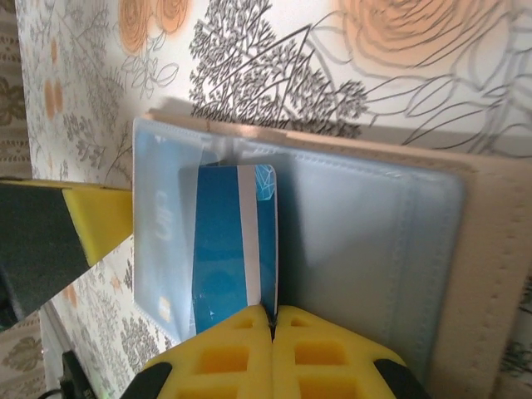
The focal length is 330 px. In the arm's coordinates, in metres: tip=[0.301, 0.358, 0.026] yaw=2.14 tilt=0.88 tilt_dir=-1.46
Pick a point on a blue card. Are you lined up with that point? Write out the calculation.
Blue card: at (225, 241)
Spot straight below the gripper: (300, 310)
Offset right in the picture ≈ -0.018 m
Offset up in the picture ≈ 0.022 m
Picture right, in the arm's axes = (cos(yaw), sin(yaw)) = (cos(2.14), sin(2.14)) = (-0.539, 0.842)
Picture up, in the arm's axes = (-sin(yaw), cos(yaw)) = (-0.842, -0.539)
Move = offset right * picture right + offset up * picture up = -0.018 * (-0.539, 0.842) + 0.022 * (-0.842, -0.539) = (-0.009, -0.027) m
New position = tip + move = (0.301, 0.358) + (-0.009, -0.027) = (0.292, 0.331) m
Length of the move = sqrt((-0.009)^2 + (-0.027)^2) = 0.028 m
Lined up (within 0.02 m)? 0.028 >= 0.02, so no
